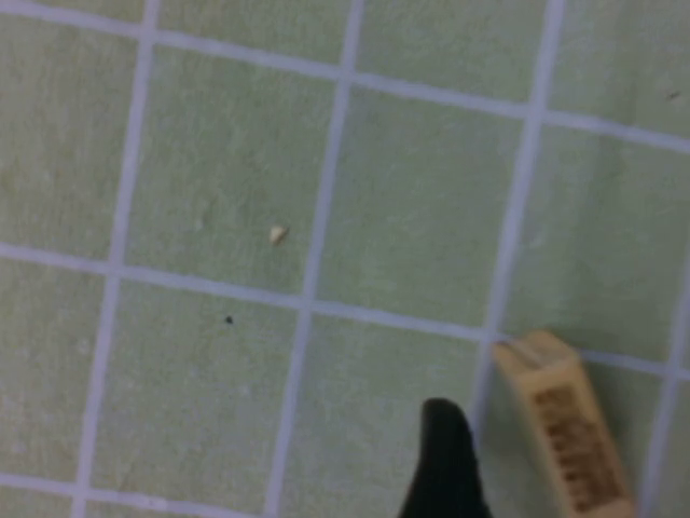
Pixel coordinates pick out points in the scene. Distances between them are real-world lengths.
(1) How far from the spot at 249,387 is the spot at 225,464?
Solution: about 0.019 metres
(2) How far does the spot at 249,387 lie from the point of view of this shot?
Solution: about 0.152 metres
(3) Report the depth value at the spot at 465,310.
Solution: about 0.153 metres
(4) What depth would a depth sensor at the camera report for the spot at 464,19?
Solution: about 0.146 metres
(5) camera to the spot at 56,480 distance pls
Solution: about 0.151 metres
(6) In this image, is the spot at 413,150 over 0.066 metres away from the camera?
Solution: yes
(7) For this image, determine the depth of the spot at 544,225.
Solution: about 0.153 metres
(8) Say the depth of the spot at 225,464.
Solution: about 0.153 metres
